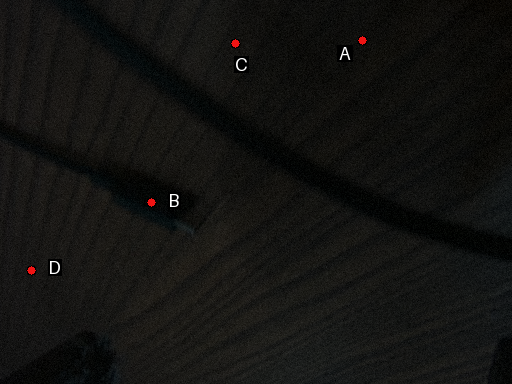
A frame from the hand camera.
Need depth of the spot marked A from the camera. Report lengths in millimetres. 100 mm
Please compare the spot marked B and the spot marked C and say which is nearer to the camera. The spot marked C
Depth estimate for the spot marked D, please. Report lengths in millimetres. 223 mm
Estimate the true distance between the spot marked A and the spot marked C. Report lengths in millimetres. 32 mm
